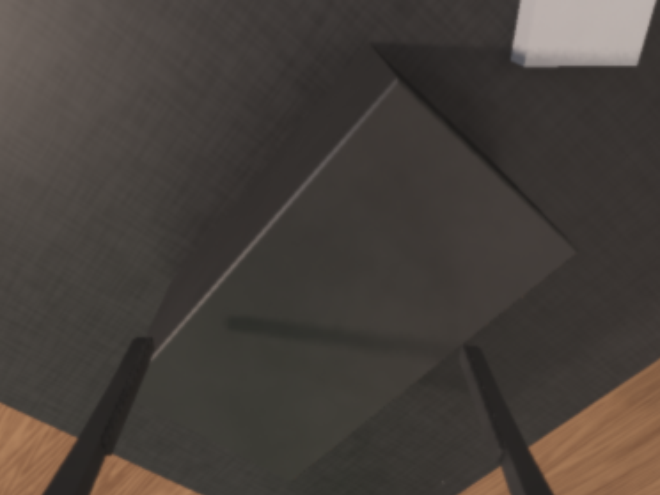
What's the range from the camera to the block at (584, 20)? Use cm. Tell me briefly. Estimated at 18.6 centimeters.
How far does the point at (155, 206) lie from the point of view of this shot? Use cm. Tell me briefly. Roughly 23.2 centimeters from the viewpoint.
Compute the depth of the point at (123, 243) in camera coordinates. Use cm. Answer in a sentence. I'd estimate 24.0 centimeters.
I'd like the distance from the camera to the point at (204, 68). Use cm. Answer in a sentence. The depth is 20.4 centimeters.
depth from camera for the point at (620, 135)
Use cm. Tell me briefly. 22.3 centimeters or so.
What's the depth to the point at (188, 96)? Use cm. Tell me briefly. 20.9 centimeters from the camera.
